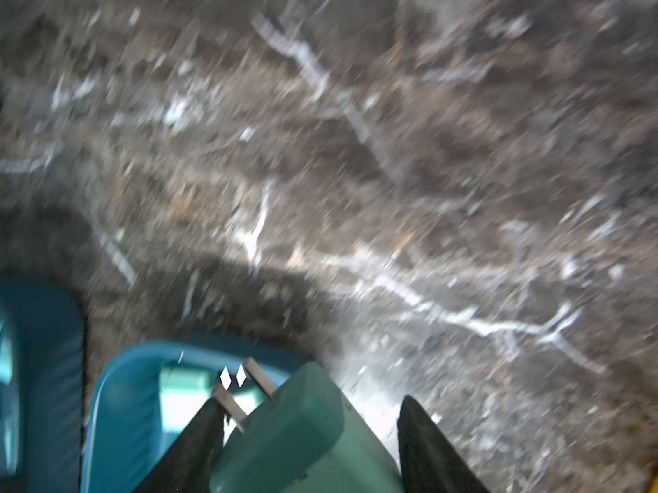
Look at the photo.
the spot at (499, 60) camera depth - 0.212 m
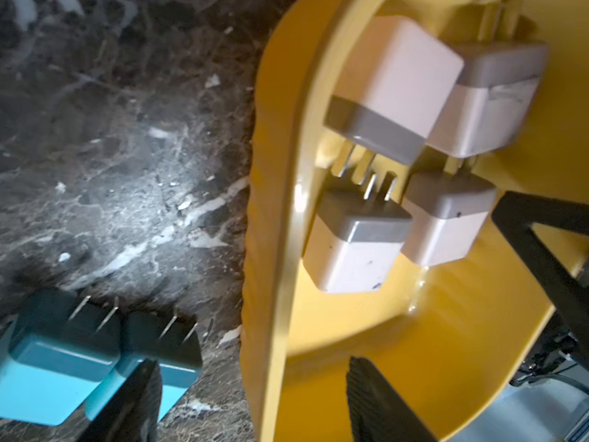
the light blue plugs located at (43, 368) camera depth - 0.117 m
